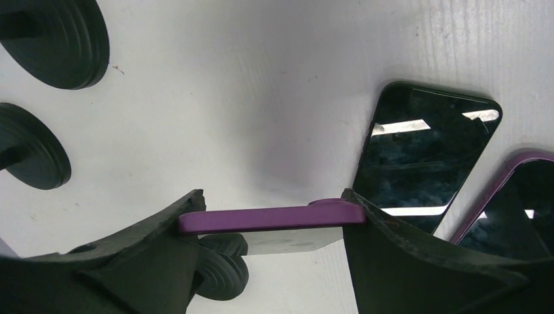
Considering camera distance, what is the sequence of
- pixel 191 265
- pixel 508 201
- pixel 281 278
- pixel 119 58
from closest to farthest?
pixel 191 265, pixel 508 201, pixel 119 58, pixel 281 278

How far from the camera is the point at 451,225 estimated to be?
223 mm

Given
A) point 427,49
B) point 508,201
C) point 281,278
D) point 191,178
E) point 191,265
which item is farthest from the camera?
point 281,278

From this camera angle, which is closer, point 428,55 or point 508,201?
point 428,55

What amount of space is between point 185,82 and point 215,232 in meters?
0.168

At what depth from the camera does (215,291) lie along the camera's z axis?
357 mm

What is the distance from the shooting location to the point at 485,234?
212mm

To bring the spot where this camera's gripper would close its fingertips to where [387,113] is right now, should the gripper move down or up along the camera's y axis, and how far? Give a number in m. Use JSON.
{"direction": "up", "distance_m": 0.049}

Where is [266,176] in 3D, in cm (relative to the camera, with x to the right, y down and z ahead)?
(-1.0, 1.5, 25.5)

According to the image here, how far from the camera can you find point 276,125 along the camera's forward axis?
22.6 centimetres

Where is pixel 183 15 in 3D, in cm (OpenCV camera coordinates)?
(-6.7, -10.4, 20.2)

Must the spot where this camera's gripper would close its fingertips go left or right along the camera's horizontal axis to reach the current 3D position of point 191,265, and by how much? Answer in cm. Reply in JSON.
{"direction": "left", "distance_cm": 3.6}

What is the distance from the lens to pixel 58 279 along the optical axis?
4.9cm

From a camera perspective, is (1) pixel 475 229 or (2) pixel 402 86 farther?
(1) pixel 475 229

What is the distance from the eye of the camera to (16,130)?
313 millimetres

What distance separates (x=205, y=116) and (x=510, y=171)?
0.743ft

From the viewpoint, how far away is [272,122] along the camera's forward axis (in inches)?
8.87

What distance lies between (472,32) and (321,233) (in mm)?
143

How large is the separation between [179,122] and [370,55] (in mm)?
169

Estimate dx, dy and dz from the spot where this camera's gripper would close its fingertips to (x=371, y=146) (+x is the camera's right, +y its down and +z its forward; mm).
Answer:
(70, -27, 56)

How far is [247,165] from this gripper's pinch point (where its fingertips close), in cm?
11.0

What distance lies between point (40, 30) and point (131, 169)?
145 millimetres

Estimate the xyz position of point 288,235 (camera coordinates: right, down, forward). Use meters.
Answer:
(0.005, 0.030, 0.113)

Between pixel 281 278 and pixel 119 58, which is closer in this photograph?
pixel 119 58

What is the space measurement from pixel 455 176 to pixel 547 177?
5.0cm

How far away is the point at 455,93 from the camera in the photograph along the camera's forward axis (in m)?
0.170

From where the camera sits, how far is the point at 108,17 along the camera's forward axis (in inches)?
8.70
